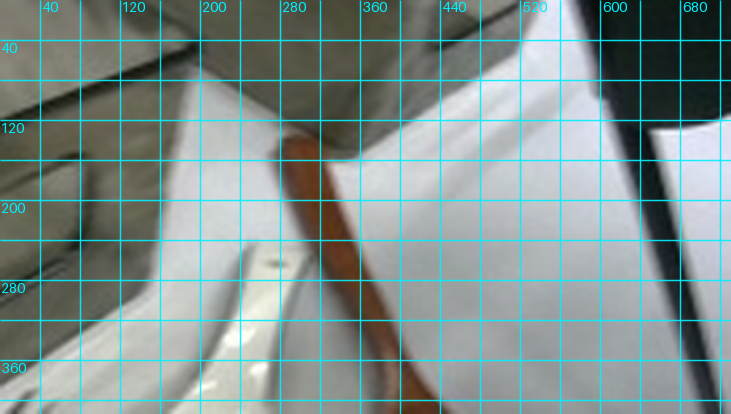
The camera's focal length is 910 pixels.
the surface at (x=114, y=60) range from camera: 22.4 cm
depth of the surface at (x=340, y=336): 25.2 cm
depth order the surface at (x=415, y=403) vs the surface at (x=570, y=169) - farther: the surface at (x=570, y=169)
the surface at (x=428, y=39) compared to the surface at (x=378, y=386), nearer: the surface at (x=378, y=386)
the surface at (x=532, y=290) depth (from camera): 29.2 cm
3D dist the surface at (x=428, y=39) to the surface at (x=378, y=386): 12.8 cm
